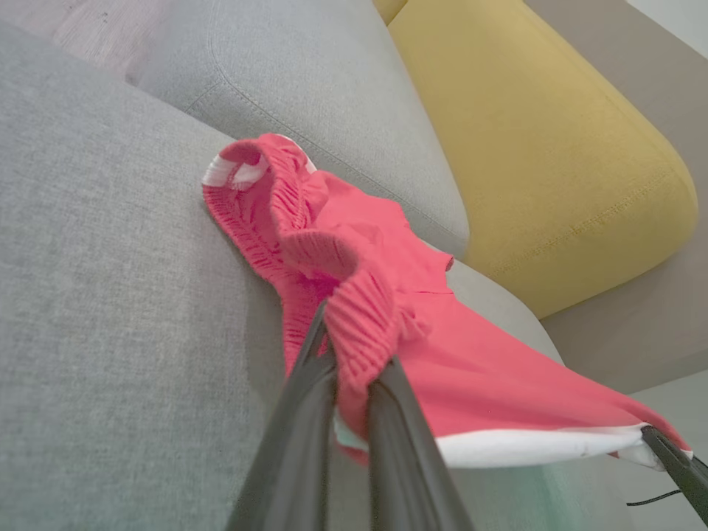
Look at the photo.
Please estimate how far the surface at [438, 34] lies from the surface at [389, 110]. 26.3 inches.
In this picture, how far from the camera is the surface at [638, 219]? 24.2 inches.
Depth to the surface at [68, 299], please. 5.2 inches.
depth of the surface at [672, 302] 29.0 inches.
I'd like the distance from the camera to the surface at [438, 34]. 43.0 inches.
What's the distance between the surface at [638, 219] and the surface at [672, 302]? 10.4 inches.
